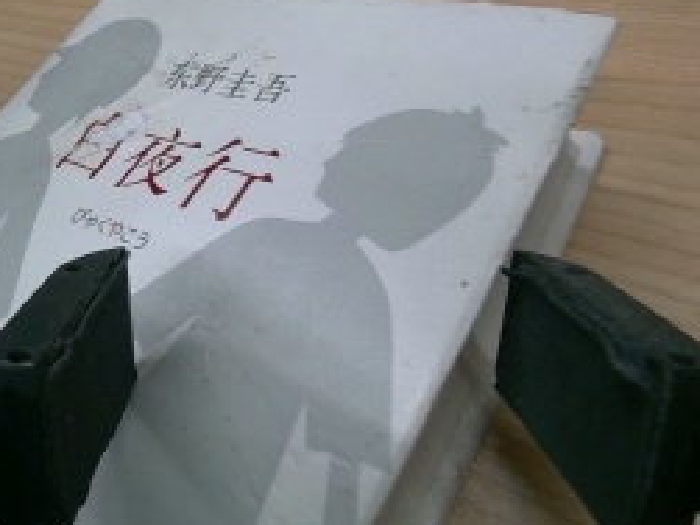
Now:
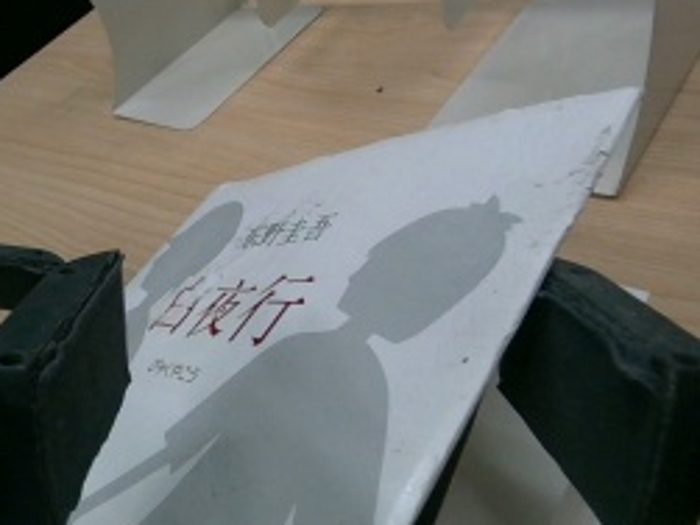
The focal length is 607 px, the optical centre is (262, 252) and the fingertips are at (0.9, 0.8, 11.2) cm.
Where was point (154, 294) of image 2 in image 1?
[51, 120]
